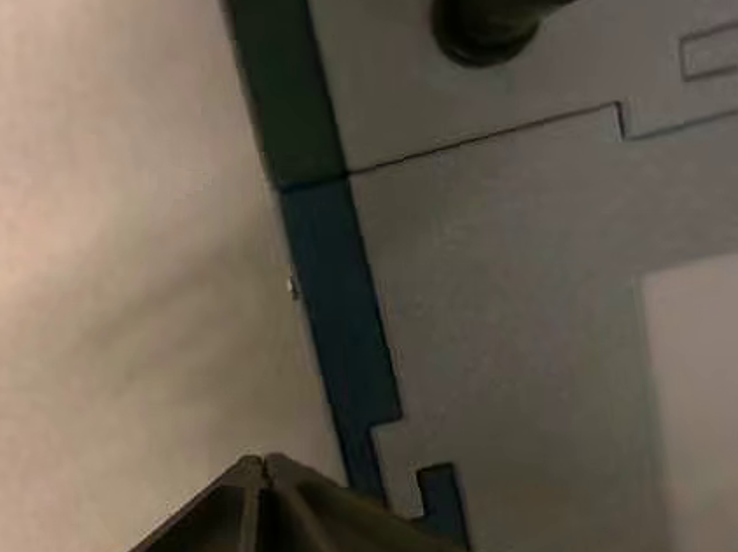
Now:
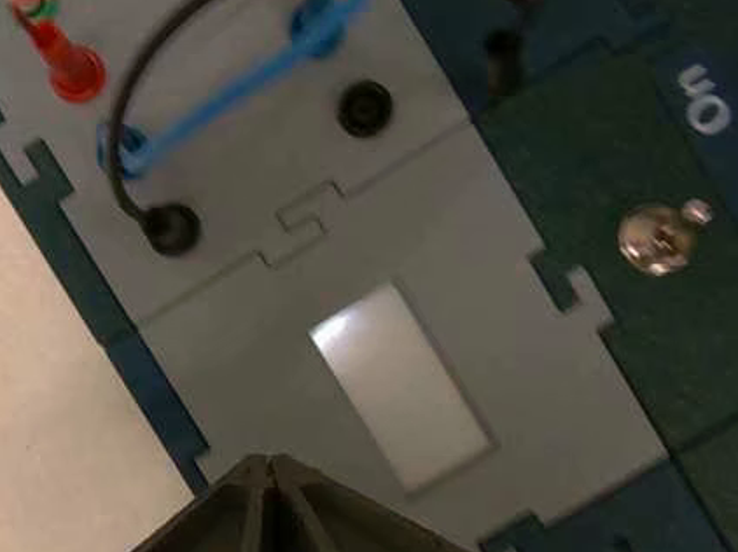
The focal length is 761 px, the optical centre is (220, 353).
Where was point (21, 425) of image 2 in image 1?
[27, 375]
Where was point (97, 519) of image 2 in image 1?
[130, 510]
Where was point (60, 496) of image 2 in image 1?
[79, 477]
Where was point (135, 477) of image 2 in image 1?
[190, 459]
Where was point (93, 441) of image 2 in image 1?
[132, 404]
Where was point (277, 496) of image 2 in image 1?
on the gripper
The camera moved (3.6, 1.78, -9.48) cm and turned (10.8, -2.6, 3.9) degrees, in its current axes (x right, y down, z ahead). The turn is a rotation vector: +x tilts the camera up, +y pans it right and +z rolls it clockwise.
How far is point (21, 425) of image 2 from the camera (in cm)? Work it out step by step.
Same point in image 1: (27, 375)
Lens distortion: small
Without the rotation = (27, 375) rotated by (-10.8, 2.6, -3.9) degrees = (66, 532)
Disparity in y = 532 - 425 = 107 px
Pixels from centre = 532 - 353 = 179 px
Depth = (focal length · move down - pixels from centre · move ahead) / disparity = (761 · 1.78 - 179 · (-9.48)) / 107 = (1354.58 - (-1696.92)) / 107 = 3051.5 / 107 = 28.5 cm
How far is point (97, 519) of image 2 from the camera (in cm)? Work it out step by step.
Same point in image 1: (130, 510)
Lens distortion: small
Without the rotation = (130, 510) rotated by (-10.8, 2.6, -3.9) degrees = (177, 672)
Disparity in y = 672 - 519 = 153 px
Pixels from centre = 672 - 353 = 319 px
Depth = (focal length · move down - pixels from centre · move ahead) / disparity = (761 · 1.78 - 319 · (-9.48)) / 153 = (1354.58 - (-3024.12)) / 153 = 4378.7 / 153 = 28.6 cm
